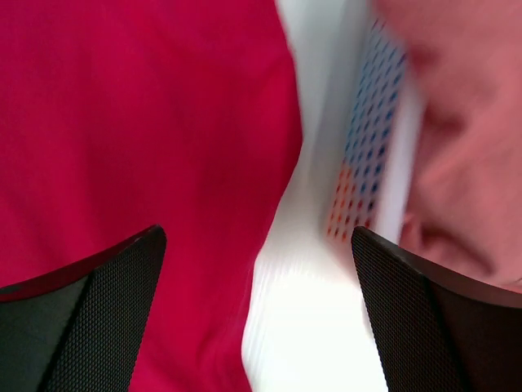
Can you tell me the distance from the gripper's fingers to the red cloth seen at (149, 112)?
11.4 centimeters
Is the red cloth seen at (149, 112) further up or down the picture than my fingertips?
up
